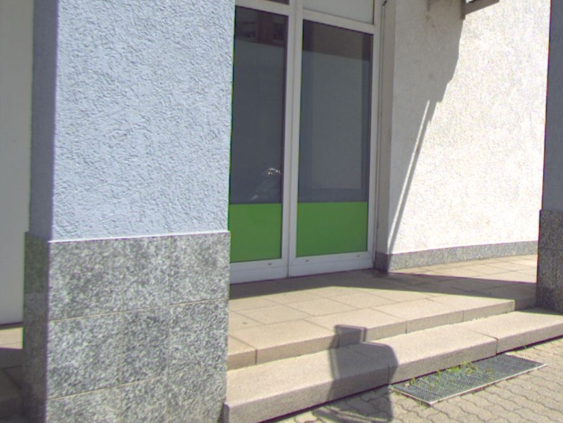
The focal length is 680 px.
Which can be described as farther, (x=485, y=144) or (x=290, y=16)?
(x=485, y=144)

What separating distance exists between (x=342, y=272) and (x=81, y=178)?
11.6ft

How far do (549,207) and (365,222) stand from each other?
173 cm

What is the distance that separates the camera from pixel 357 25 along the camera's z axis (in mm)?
6150

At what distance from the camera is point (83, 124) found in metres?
2.88

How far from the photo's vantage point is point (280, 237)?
5.83 m

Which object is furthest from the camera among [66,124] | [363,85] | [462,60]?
[462,60]

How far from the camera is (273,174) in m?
5.78

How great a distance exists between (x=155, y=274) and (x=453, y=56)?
3608 millimetres

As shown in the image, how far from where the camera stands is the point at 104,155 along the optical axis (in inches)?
116

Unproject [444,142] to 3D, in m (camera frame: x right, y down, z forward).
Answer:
(1.65, -0.67, 6.71)

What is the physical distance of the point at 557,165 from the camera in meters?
5.31

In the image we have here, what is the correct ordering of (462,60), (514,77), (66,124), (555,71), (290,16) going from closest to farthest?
(66,124), (555,71), (290,16), (462,60), (514,77)

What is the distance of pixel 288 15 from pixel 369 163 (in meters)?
1.54

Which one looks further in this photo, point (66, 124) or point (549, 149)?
point (549, 149)

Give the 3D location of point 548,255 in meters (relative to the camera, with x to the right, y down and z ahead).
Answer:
(2.21, 0.35, 5.40)

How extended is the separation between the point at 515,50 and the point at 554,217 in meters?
2.64

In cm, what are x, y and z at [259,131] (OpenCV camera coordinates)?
(-17, -64, 568)

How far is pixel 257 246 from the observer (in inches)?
226

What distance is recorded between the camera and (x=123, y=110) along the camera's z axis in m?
2.98

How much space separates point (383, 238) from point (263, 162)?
4.91 feet

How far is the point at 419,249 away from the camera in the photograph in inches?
258

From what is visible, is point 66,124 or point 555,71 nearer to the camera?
point 66,124
